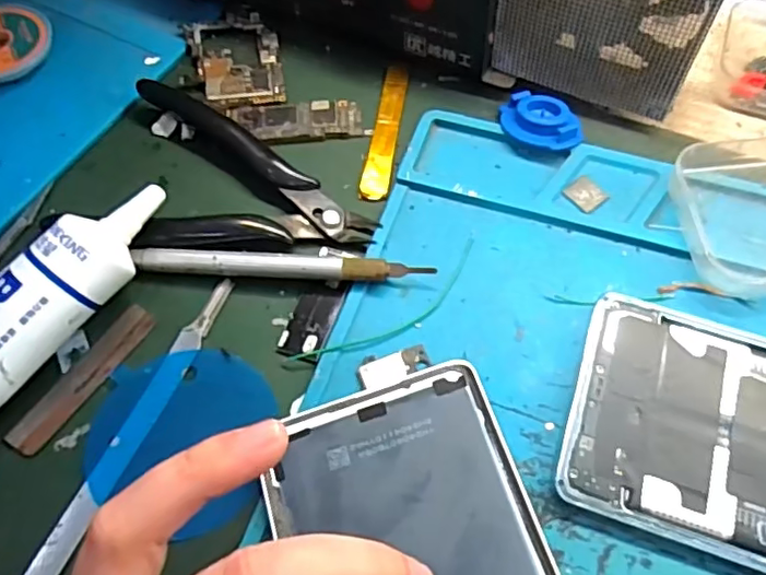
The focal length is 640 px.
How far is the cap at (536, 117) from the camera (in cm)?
26.8
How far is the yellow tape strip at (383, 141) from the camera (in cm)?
27.4
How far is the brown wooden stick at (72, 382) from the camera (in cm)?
21.6
